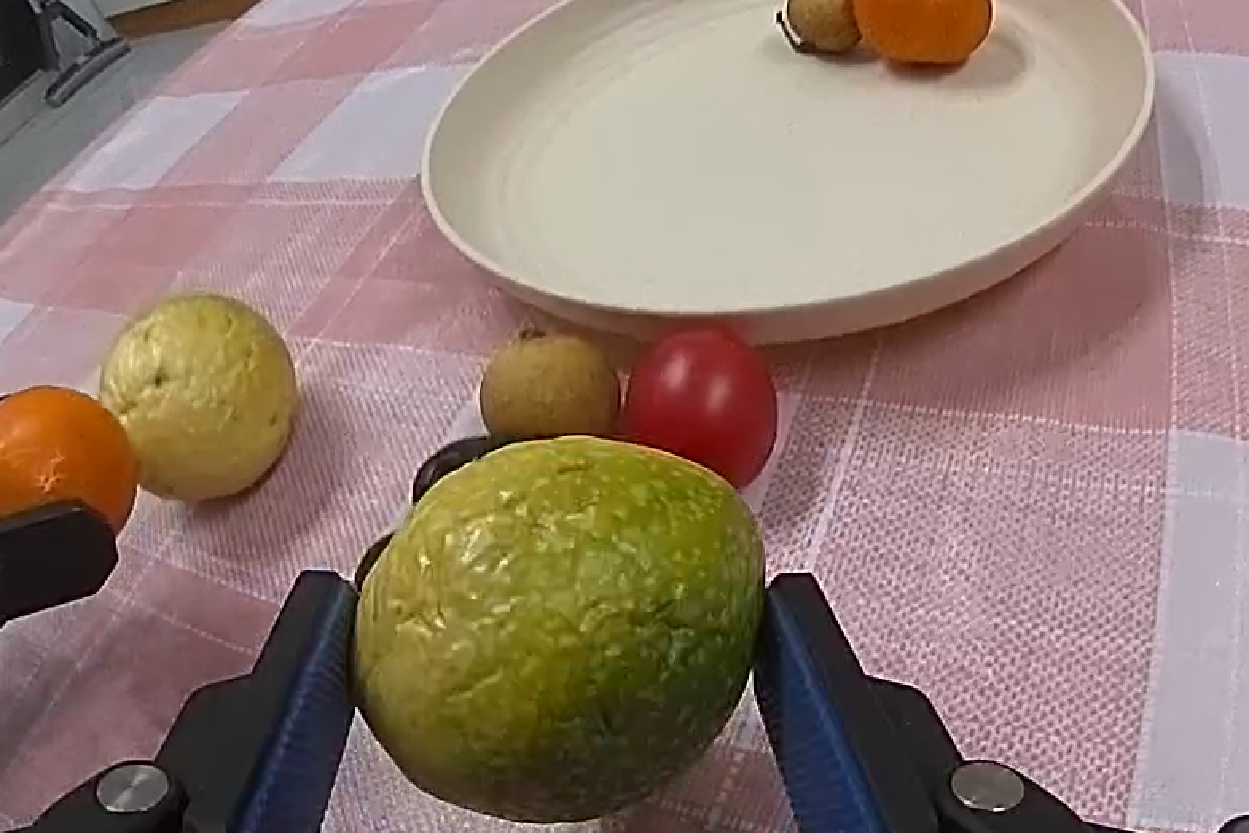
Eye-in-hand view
Operator: Looking at the green-yellow fruit at (558, 623), how wide is it in cm? Roughly is fine. Spell it out.
Robot: Four centimetres.
Operator: From the camera's point of view, which is nearer: the green-yellow fruit at (558, 623) or the cream plate?
Robot: The green-yellow fruit.
